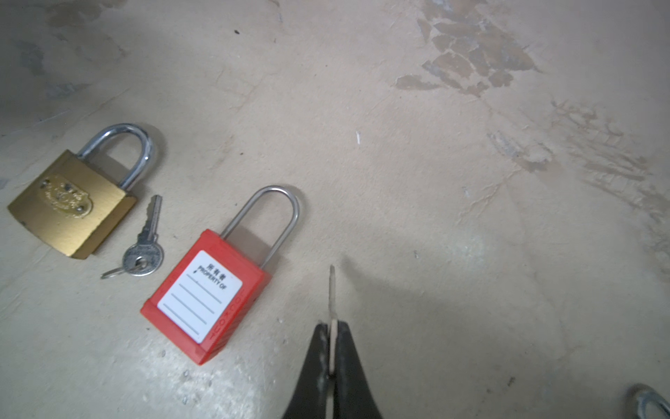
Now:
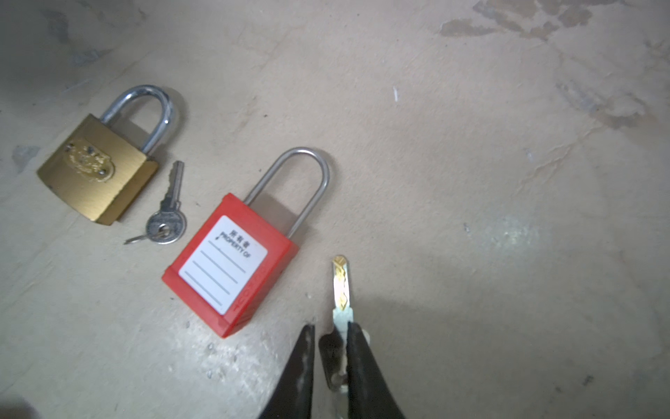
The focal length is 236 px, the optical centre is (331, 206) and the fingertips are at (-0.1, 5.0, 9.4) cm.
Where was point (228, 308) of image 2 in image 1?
[205, 336]
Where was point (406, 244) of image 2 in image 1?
[366, 271]
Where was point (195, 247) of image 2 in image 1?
[173, 280]
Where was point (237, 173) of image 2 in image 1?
[214, 207]
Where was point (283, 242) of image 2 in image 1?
[257, 273]
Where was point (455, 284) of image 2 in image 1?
[407, 304]
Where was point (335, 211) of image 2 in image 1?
[305, 242]
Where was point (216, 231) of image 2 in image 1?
[194, 265]
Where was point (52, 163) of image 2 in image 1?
[25, 199]
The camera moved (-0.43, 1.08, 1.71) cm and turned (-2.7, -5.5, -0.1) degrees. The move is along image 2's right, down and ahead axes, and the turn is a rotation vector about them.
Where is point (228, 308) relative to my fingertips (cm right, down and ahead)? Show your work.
In image 1: (205, 336)
Lens distortion: small
Corrected for the turn = (205, 336) rotated by (2.7, 5.5, 0.1) degrees = (235, 316)
Disparity in y = 316 - 308 = 8 px, too small to triangulate
Estimated depth ≈ 9.7 cm
Right of the camera ≈ -4.2 cm
Down from the camera ≈ 3.9 cm
From the fingertips = (right, down, depth) - fingertips = (-4.2, 3.9, 9.7) - (-0.1, 5.0, 9.4) = (-4.1, -1.1, 0.3) cm
Between the fingers? maybe
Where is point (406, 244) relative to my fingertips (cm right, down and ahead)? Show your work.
In image 1: (366, 271)
Lens distortion: small
Corrected for the turn = (366, 271) rotated by (2.7, 5.5, 0.1) degrees = (389, 260)
Disparity in x = 389 - 406 = -17 px
Pixels from centre = 389 - 331 = 58 px
Depth = (focal length · move right - pixels from centre · move ahead) / disparity = (236 · (-0.43) - 58 · 1.71) / (-17) = (-101.48 - 99.18) / (-17) = -200.66 / (-17) = 11.8 cm
Right of the camera = (x - centre x) · depth / focal length = (406 - 331) · 11.8 / 236 = 3.8 cm
Down from the camera = (y - centre y) · depth / focal length = (244 - 206) · 11.8 / 236 = 1.9 cm
From the fingertips = (right, down, depth) - fingertips = (3.8, 1.9, 11.8) - (-0.1, 5.0, 9.4) = (3.9, -3.1, 2.4) cm
Between the fingers? no
